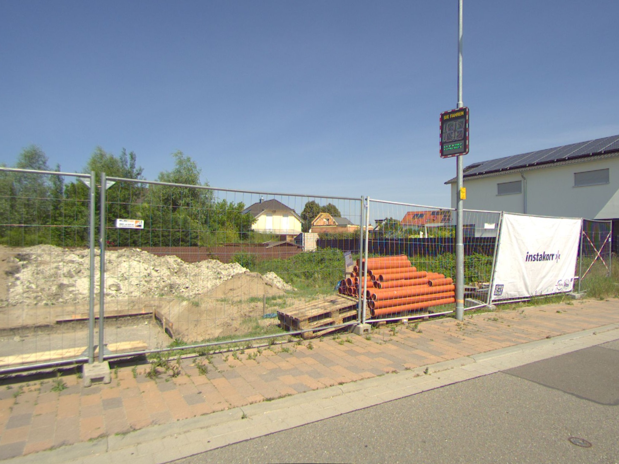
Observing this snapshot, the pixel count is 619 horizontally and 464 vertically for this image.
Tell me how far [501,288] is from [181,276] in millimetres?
19311

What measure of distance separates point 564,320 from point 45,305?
69.6ft

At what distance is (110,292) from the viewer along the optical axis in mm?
20522

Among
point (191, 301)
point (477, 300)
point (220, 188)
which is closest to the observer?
point (220, 188)

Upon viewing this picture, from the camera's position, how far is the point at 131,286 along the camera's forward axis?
70.3ft

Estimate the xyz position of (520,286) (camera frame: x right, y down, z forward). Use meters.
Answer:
(4.68, 1.16, 8.37)

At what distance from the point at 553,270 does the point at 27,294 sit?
72.2 feet

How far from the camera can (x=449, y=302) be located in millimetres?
8125

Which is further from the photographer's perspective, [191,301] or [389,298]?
[191,301]

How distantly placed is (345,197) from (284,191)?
3.51ft

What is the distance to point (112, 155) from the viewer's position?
120 ft

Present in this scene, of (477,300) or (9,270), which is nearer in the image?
(477,300)

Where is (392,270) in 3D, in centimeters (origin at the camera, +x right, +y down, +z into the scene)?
(139, 63, 640)

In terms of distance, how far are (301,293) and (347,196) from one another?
14.7 m

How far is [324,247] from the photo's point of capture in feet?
111

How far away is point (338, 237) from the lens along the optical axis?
3521cm

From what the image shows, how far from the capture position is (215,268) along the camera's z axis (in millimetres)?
22718

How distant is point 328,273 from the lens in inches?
987

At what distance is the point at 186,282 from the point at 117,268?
4.06 metres

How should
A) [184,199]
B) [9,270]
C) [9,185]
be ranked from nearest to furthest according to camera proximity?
[9,270] → [9,185] → [184,199]

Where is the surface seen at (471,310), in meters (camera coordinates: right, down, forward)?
(3.18, 1.47, 7.42)

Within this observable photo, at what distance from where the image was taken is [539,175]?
22.1 m

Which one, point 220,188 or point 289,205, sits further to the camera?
point 289,205
